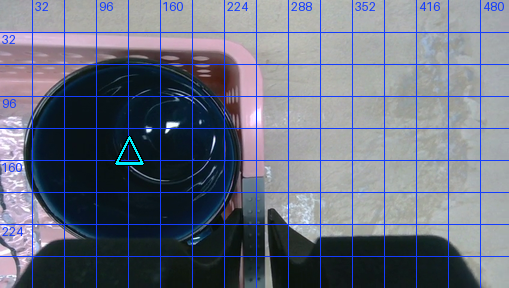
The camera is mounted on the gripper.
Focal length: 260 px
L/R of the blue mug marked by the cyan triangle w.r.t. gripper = left
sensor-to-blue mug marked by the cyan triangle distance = 0.179 metres
